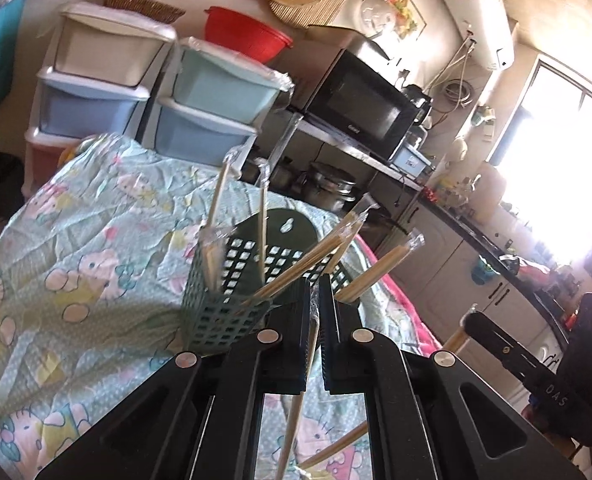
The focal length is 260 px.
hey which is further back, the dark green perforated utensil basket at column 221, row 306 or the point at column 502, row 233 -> the point at column 502, row 233
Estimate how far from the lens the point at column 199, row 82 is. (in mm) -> 535 mm
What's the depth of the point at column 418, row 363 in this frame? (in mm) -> 69 mm
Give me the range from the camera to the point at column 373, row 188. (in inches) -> 70.8 in
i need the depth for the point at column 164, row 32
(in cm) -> 40.5 cm
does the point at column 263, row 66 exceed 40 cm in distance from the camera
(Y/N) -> Y
